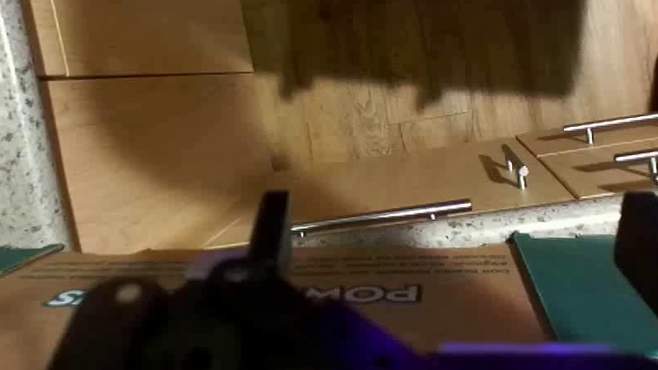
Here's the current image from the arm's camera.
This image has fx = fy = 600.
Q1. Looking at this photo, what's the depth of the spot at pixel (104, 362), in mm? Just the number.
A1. 93

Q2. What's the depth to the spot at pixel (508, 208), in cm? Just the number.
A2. 52.0

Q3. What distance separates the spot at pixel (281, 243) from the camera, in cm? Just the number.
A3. 13.4

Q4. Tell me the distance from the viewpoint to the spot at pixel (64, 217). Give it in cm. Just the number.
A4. 61.5

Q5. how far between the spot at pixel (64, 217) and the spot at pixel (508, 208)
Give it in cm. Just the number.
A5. 43.0

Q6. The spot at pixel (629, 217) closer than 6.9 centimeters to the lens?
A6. nope

